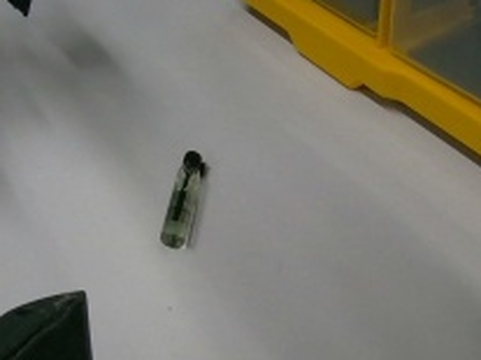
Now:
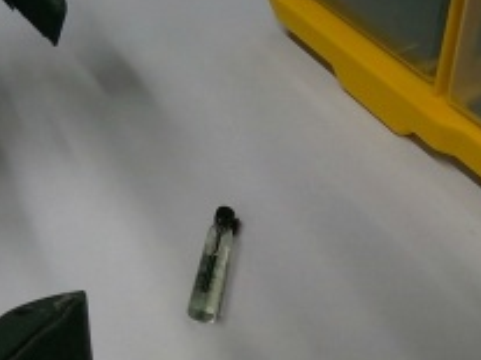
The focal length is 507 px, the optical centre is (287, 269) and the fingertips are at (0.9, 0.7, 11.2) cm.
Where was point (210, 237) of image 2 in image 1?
[179, 177]
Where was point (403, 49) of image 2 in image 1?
[350, 10]
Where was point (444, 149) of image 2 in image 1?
[390, 95]
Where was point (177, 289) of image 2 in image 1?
[150, 221]
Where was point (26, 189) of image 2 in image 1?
[3, 153]
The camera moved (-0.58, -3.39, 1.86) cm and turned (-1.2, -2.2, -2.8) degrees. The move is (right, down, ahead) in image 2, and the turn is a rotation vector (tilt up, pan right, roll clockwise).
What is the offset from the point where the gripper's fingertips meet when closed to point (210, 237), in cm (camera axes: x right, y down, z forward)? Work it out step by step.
Same point in image 1: (179, 177)
Lens distortion: small
Corrected for the turn = (179, 177) rotated by (1.2, 2.2, 2.8) degrees = (204, 162)
Parallax in y = 162 - 237 = -75 px
Pixels from centre = 162 - 269 = -107 px
Depth = (focal length × move down - pixels from centre × move ahead) / parallax = (507 × (-3.39) - (-107) × 1.86) / (-75) = (-1718.73 - (-199.02)) / (-75) = -1519.71 / (-75) = 20.3 cm
Right of the camera = (x - centre x) × depth / focal length = (210 - 287) × 20.3 / 507 = -3.1 cm
Down from the camera = (y - centre y) × depth / focal length = (237 - 269) × 20.3 / 507 = -1.3 cm
Offset = (right, down, depth) - fingertips = (-3.1, -1.3, 20.3) - (0.9, 0.7, 11.2) = (-4.0, -2.0, 9.1) cm
Would the fingertips close on that exact spot? no
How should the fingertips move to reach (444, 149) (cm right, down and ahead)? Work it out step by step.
Same point in image 1: (390, 95)
Lens distortion: small
Corrected for the turn = (390, 95) rotated by (1.2, 2.2, 2.8) degrees = (420, 87)
Parallax in y = 87 - 149 = -62 px
Pixels from centre = 87 - 269 = -182 px
Depth = (focal length × move down - pixels from centre × move ahead) / parallax = (507 × (-3.39) - (-182) × 1.86) / (-62) = (-1718.73 - (-338.52)) / (-62) = -1380.21 / (-62) = 22.3 cm
Right of the camera = (x - centre x) × depth / focal length = (444 - 287) × 22.3 / 507 = 6.9 cm
Down from the camera = (y - centre y) × depth / focal length = (149 - 269) × 22.3 / 507 = -5.3 cm
Offset = (right, down, depth) - fingertips = (6.9, -5.3, 22.3) - (0.9, 0.7, 11.2) = (6.0, -6.0, 11.1) cm
Would the fingertips close on that exact spot? no
